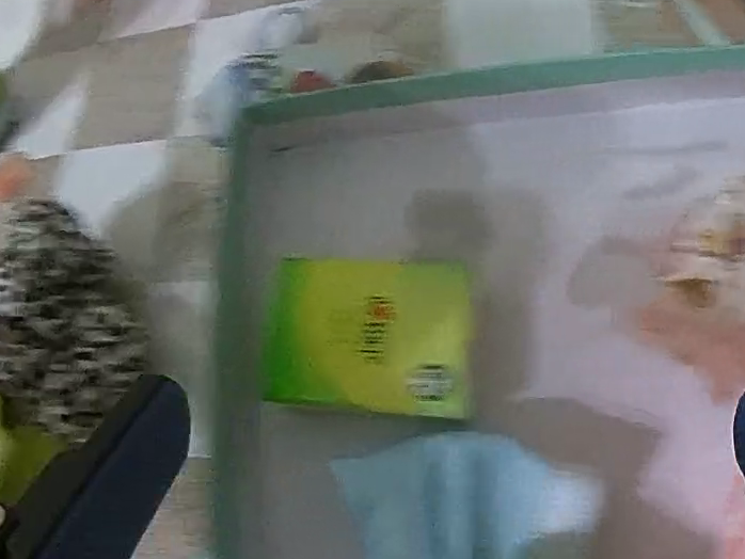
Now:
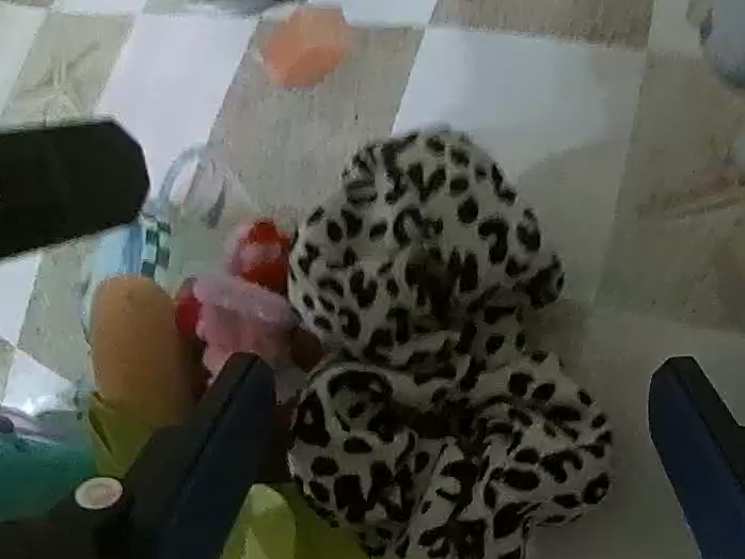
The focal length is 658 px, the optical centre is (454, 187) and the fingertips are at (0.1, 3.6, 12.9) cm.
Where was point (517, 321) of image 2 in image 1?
[97, 293]
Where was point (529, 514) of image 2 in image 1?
[98, 378]
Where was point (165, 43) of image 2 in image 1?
out of view
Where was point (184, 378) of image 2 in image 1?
out of view
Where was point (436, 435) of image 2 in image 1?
[49, 347]
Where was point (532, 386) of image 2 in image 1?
[104, 320]
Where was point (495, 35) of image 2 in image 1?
[100, 149]
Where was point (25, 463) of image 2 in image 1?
out of view
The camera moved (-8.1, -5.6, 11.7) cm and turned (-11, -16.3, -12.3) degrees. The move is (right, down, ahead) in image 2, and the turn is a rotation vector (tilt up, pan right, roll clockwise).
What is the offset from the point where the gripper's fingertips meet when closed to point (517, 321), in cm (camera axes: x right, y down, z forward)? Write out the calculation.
In image 1: (97, 293)
Lens distortion: large, but it has little effect on this depth
Without the rotation = (97, 293) rotated by (11, 16.3, 12.3) degrees = (312, 110)
Shift in y = 110 - 321 = -211 px
Pixels from centre = 110 - 187 = -77 px
Depth = (focal length × move down - pixels from centre × move ahead) / shift = (658 × (-5.6) - (-77) × 11.7) / (-211) = (-3684.8 - (-900.9)) / (-211) = -2783.9 / (-211) = 13.2 cm
Right of the camera = (x - centre x) × depth / focal length = (517 - 454) × 13.2 / 658 = 1.3 cm
Down from the camera = (y - centre y) × depth / focal length = (321 - 187) × 13.2 / 658 = 2.7 cm
From the fingertips = (right, down, depth) - fingertips = (1.3, 2.7, 13.2) - (0.1, 3.6, 12.9) = (1.2, -0.9, 0.3) cm
Between the fingers? yes
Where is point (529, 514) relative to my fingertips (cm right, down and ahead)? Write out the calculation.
In image 1: (98, 378)
Lens distortion: large, but it has little effect on this depth
Without the rotation = (98, 378) rotated by (11, 16.3, 12.3) degrees = (303, 184)
Shift in y = 184 - 514 = -330 px
Pixels from centre = 184 - 187 = -3 px
Depth = (focal length × move down - pixels from centre × move ahead) / shift = (658 × (-5.6) - (-3) × 11.7) / (-330) = (-3684.8 - (-35.1)) / (-330) = -3649.7 / (-330) = 11.1 cm
Right of the camera ≈ 1.4 cm
Down from the camera ≈ 6.1 cm
From the fingertips = (right, down, depth) - fingertips = (1.4, 6.1, 11.1) - (0.1, 3.6, 12.9) = (1.3, 2.5, -1.8) cm
Between the fingers? no
